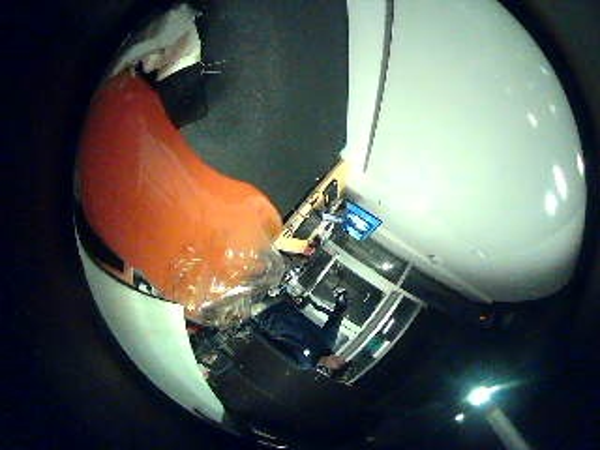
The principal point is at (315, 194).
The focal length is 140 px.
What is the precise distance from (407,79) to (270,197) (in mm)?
697

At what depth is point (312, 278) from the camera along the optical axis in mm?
1869

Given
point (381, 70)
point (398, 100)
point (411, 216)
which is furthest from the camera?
point (411, 216)

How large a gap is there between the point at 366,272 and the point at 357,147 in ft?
5.540

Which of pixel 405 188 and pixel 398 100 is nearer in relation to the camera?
pixel 398 100

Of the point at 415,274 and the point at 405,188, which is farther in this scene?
the point at 415,274

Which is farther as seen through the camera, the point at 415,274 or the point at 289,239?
the point at 415,274

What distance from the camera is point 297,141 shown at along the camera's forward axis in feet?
1.564

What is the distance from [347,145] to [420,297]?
7.827 feet

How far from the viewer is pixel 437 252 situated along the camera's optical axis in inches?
42.41

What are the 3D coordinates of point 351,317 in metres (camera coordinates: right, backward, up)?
(0.368, -1.714, -1.956)

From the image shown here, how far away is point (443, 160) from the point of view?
55.4cm

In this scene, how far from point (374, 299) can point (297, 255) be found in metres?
1.559

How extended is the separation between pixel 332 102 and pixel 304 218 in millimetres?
653

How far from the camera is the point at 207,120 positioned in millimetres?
209

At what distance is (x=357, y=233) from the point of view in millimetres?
1587

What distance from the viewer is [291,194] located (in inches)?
23.74

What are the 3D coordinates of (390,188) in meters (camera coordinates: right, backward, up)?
(0.429, -0.916, 0.023)

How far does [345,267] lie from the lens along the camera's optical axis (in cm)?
188.7

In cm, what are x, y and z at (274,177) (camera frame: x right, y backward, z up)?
(-18.2, -46.7, 5.1)

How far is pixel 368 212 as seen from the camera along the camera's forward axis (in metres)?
1.200

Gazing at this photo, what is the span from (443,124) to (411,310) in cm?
240.8

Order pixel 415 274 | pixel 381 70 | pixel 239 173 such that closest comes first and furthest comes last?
1. pixel 239 173
2. pixel 381 70
3. pixel 415 274
